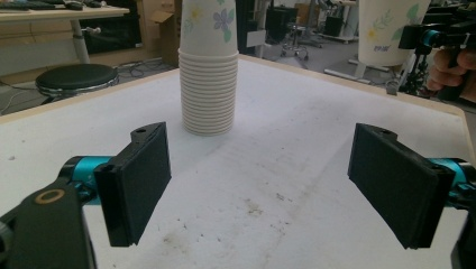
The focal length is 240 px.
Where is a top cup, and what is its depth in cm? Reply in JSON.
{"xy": [209, 15], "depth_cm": 24.9}
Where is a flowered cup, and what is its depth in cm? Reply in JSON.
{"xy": [385, 15], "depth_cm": 25.2}
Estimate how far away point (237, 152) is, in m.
0.29
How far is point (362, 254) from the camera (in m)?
0.19
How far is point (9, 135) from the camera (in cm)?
29.3
